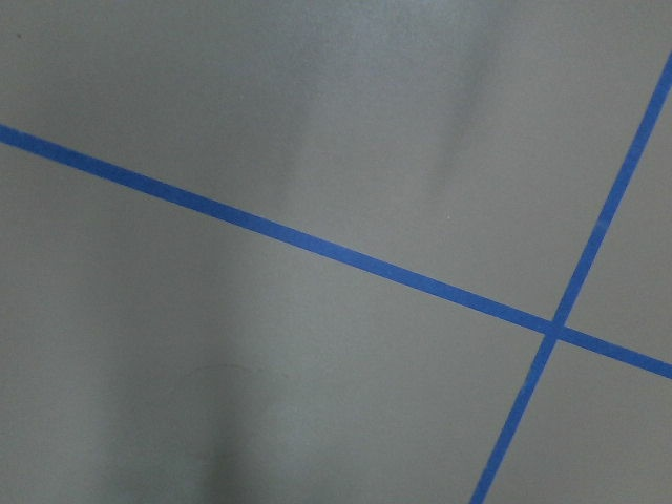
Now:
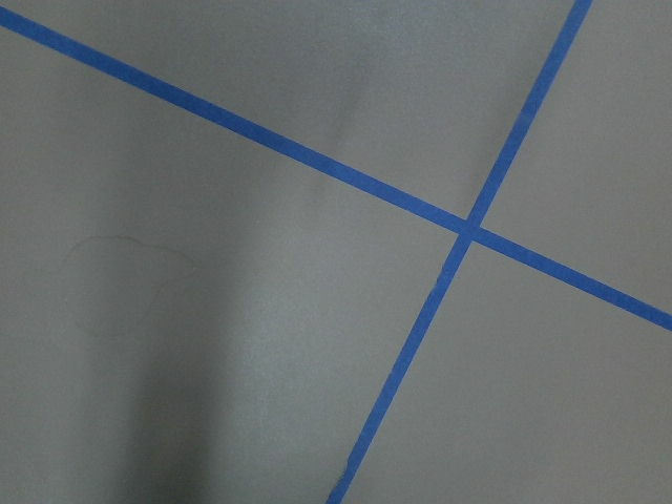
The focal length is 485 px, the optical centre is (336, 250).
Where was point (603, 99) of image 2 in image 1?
out of view
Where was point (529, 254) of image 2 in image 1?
[611, 347]
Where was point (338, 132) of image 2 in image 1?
[429, 248]
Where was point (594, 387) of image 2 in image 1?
out of view
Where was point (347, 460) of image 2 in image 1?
out of view
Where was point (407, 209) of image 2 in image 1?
[496, 314]
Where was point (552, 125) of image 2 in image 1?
[628, 228]
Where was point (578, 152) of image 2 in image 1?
[652, 251]
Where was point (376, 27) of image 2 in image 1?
[461, 150]
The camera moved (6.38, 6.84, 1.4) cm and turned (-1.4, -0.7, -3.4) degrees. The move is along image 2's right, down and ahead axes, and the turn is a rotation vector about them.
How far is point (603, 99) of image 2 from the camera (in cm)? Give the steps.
Match in image 1: out of view, so can't triangulate
Estimated depth ≈ 30.8 cm
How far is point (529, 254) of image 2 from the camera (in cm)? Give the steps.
Match in image 1: (611, 347)
Lens distortion: small
Corrected for the turn = (611, 347) rotated by (1.4, 0.7, 3.4) degrees = (612, 352)
Disparity in y = 352 - 254 = 98 px
Pixels from centre = 352 - 250 = 102 px
Depth = (focal length × move down - pixels from centre × move ahead) / disparity = (485 × 6.84 - 102 × 1.4) / 98 = (3317.4 - 142.8) / 98 = 3174.6 / 98 = 32.4 cm
